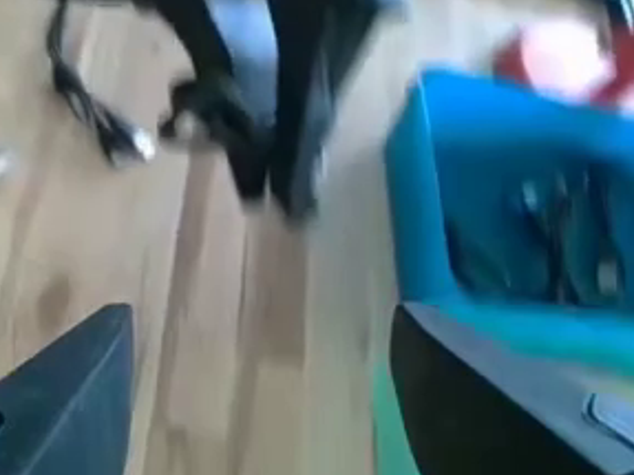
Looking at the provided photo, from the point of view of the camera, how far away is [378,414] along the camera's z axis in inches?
17.52

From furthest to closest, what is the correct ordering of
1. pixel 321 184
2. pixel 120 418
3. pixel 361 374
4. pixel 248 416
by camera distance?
pixel 321 184 > pixel 361 374 > pixel 248 416 > pixel 120 418

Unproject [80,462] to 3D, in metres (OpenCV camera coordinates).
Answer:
(-0.025, 0.024, 0.074)

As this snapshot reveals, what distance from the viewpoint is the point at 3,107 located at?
0.442m

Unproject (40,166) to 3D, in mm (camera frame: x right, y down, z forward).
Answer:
(-175, -45, 432)

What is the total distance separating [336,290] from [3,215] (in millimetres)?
217

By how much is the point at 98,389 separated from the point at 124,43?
1.549ft

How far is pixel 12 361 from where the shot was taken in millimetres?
371

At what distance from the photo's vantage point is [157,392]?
398 millimetres

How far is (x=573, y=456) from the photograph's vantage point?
0.223ft

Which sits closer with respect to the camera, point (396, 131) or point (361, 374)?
point (361, 374)

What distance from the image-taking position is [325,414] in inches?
17.08

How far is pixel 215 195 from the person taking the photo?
0.476 meters

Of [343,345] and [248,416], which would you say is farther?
[343,345]

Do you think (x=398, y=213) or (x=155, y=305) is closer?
(x=155, y=305)

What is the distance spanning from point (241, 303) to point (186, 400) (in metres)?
0.073

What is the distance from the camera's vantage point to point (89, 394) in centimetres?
7.6

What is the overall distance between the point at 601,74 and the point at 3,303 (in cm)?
53.1

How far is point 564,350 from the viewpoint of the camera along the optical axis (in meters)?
0.468

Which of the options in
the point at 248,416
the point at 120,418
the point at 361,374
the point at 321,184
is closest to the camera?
the point at 120,418

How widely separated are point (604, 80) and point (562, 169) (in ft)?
0.329

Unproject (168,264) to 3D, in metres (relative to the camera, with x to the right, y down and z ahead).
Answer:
(-0.093, 0.017, 0.438)

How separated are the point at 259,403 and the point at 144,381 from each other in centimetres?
6.9
